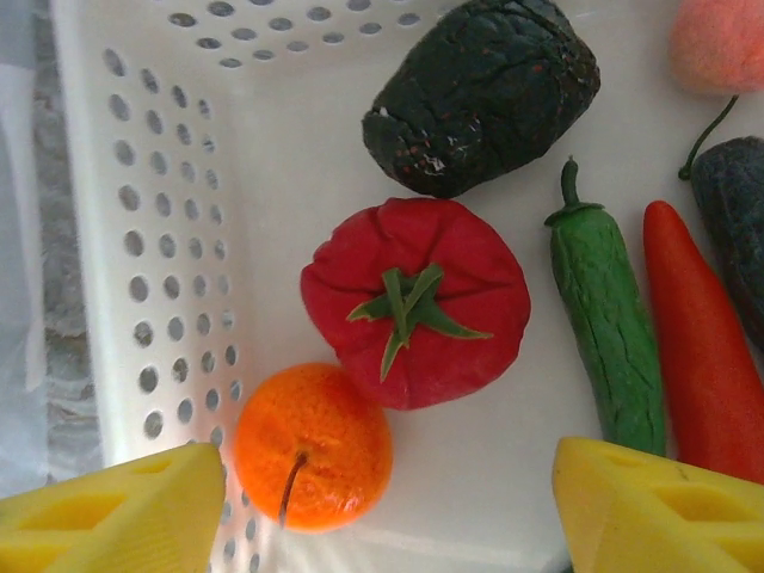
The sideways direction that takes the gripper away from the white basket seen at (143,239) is right.
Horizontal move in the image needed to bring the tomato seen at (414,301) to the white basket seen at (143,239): left.
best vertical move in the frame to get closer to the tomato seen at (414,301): up
